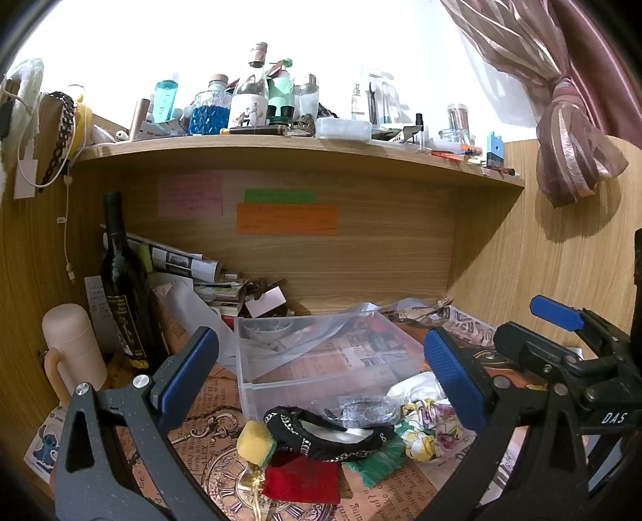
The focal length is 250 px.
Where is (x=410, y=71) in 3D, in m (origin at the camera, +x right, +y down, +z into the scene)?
(0.230, -0.479, 0.462)

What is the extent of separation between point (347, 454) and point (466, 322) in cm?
47.8

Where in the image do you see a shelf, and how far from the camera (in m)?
(281, 144), 0.254 m

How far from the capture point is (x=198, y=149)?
9.77 inches

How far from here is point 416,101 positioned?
0.488 metres

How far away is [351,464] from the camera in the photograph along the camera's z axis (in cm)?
18.3

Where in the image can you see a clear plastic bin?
[321,361]

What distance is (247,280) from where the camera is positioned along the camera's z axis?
46.3 centimetres

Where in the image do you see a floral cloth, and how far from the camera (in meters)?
(431,431), 0.191 meters

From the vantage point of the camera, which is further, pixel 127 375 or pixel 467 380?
pixel 127 375

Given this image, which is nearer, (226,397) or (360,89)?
(226,397)

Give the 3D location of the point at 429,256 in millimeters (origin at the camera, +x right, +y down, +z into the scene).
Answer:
(271, -8, 573)

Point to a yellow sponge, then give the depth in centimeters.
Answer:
[254, 438], 17.2 centimeters

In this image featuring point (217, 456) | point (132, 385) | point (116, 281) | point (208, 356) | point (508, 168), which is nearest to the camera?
point (132, 385)

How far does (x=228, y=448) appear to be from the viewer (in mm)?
202

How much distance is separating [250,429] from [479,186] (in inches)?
22.65

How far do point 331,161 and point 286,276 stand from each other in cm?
26.8

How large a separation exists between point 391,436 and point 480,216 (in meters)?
0.489

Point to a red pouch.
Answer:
(301,479)

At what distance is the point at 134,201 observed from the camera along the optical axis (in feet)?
1.331

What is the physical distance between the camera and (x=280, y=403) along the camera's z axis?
9.55 inches

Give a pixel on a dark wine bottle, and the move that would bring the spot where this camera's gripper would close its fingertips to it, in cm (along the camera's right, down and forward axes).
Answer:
(122, 289), offset (-25.1, 0.3, 10.6)

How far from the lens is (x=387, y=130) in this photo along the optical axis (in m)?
0.293
